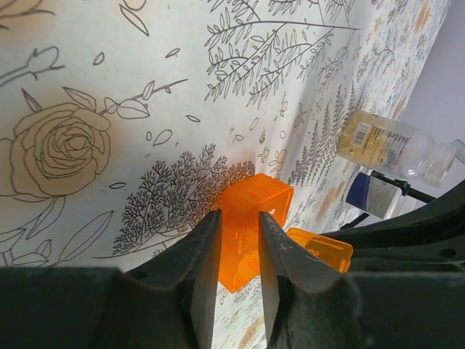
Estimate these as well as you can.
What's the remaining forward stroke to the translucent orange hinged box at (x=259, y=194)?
1.1 centimeters
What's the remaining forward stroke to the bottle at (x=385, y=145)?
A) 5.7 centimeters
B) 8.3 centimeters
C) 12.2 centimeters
C
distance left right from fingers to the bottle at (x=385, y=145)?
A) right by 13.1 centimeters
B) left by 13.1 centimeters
A
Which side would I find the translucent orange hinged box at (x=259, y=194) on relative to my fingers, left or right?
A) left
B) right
B
